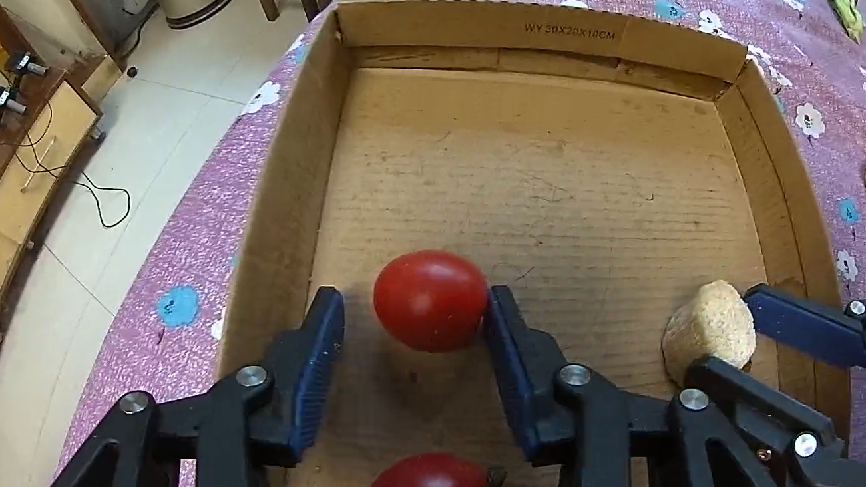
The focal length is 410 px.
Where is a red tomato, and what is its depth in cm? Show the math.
Position in the image: (429, 299)
Edge pixels: (414, 349), (443, 250)
Apparent span = sqrt((443 - 414)^2 + (349 - 250)^2) = 103 px
Actual span ≈ 2.9 cm
Depth = focal length * actual span / apparent span = 410 * 2.9 / 103 = 11.5 cm
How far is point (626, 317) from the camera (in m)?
0.12
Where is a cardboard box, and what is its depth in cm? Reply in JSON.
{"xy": [538, 28], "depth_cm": 15.7}
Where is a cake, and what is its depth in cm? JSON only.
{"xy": [709, 332], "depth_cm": 9.8}
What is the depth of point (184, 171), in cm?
114.5
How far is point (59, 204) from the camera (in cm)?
112.9
